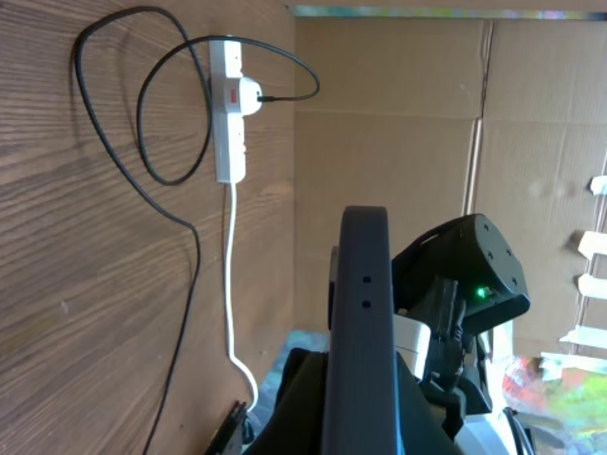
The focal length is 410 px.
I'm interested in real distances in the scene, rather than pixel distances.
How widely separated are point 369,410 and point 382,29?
38.72 inches

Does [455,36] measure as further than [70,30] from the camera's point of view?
Yes

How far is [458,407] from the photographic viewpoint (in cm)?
22.1

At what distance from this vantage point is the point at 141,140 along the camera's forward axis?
44.5cm

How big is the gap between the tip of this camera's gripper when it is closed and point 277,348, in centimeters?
96.1

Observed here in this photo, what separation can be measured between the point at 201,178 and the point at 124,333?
0.754 feet

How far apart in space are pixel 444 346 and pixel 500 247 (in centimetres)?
12.2

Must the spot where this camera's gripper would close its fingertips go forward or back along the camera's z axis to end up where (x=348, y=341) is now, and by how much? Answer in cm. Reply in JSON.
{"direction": "back", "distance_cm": 1.9}

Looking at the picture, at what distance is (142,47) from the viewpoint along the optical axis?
0.442 metres

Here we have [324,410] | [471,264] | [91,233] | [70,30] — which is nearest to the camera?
[324,410]

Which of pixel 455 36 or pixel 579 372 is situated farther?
pixel 579 372

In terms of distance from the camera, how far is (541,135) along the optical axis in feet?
2.881

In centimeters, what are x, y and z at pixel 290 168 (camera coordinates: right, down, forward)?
(-3.0, -14.4, 101.6)

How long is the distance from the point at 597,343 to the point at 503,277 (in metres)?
0.990

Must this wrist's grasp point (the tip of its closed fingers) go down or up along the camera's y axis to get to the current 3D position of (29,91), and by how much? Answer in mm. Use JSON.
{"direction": "up", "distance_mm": 134}

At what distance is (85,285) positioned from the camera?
15.31 inches

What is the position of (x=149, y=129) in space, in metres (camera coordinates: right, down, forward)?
(-0.166, -0.107, 0.463)

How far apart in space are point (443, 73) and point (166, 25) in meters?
0.643

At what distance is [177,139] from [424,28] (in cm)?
65.1

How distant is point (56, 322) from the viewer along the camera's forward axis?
35.9cm

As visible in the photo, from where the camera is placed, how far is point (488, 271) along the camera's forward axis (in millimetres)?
235

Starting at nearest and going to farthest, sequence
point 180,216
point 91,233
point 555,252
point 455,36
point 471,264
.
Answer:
point 471,264 → point 91,233 → point 180,216 → point 455,36 → point 555,252

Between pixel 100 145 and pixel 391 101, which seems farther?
pixel 391 101

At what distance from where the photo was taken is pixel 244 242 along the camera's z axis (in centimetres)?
76.1

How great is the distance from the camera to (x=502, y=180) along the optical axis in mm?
923

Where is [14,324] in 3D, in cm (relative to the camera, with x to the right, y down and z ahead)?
(-21.3, 7.2, 32.2)

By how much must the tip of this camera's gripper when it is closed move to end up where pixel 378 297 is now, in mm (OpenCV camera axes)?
(8, -20, -12)
